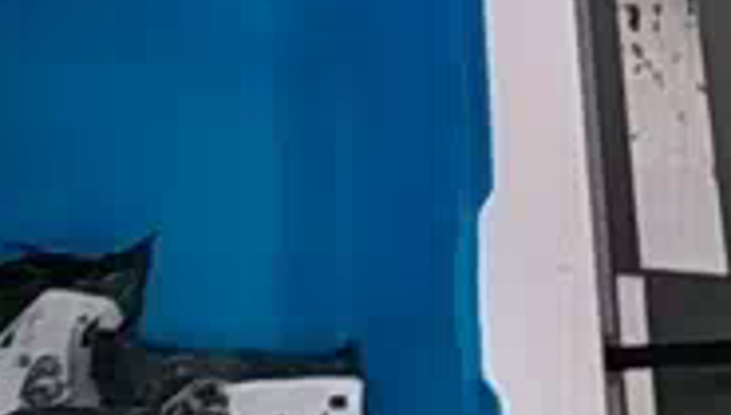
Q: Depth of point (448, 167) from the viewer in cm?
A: 37.6
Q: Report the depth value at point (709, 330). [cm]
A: 202.7
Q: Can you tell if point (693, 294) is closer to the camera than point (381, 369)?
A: No
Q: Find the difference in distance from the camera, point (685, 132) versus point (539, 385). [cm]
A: 162.3
